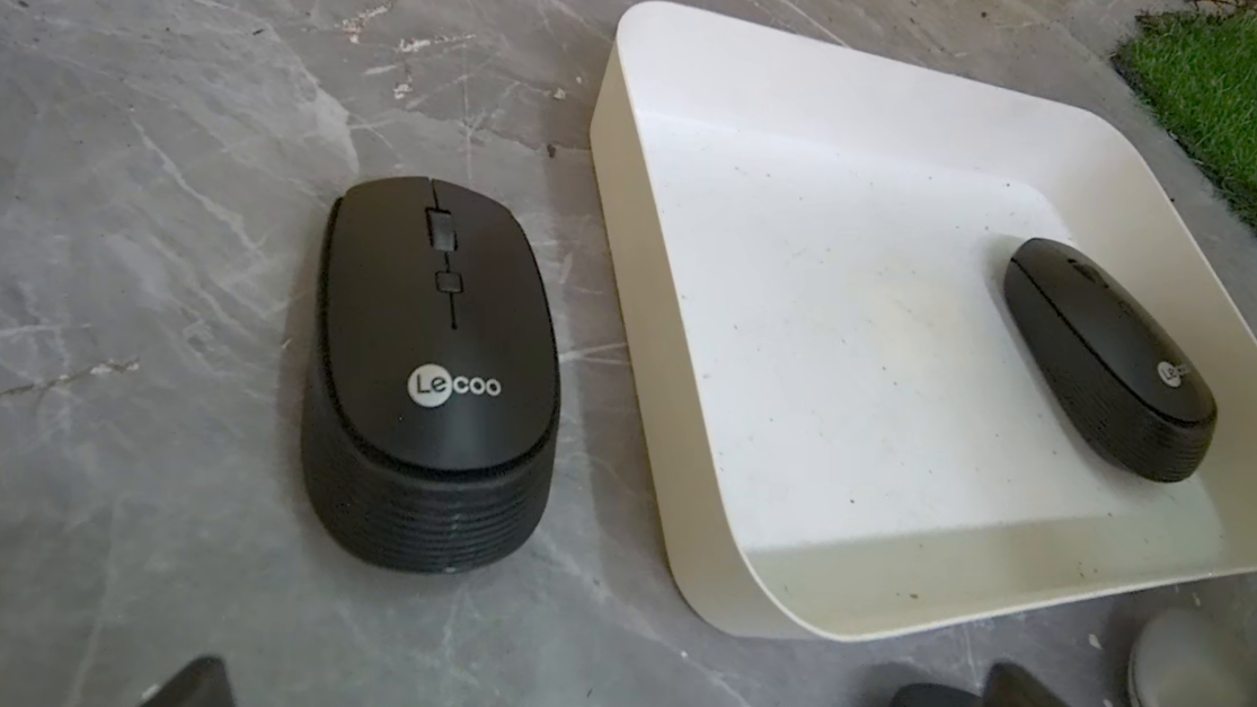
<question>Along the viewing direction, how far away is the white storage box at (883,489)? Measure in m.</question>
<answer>0.243</answer>
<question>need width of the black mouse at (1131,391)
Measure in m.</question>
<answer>0.048</answer>
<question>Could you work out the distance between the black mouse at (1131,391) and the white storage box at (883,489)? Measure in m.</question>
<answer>0.111</answer>
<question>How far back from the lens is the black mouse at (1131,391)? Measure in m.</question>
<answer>0.276</answer>
